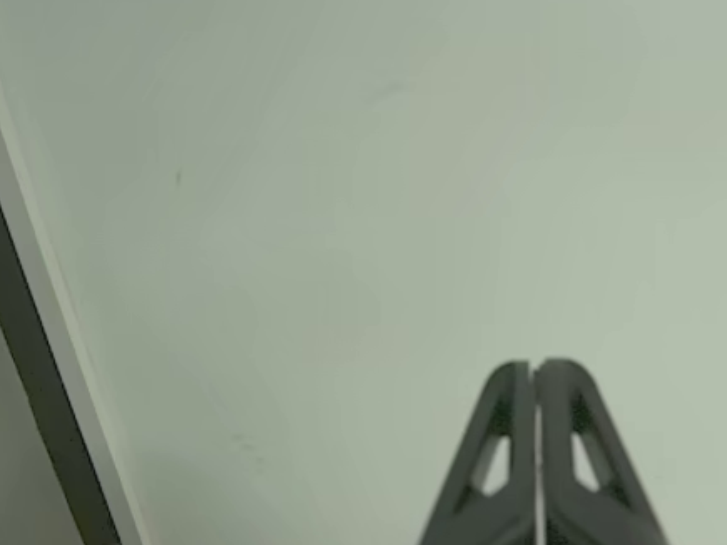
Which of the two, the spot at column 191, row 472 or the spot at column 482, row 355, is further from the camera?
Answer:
spot at column 191, row 472
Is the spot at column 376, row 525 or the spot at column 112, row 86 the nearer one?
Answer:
spot at column 112, row 86
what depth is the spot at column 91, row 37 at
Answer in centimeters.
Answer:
67.1
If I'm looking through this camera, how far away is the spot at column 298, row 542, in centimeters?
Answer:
89.6
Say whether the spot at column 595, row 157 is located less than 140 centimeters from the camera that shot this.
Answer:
Yes.
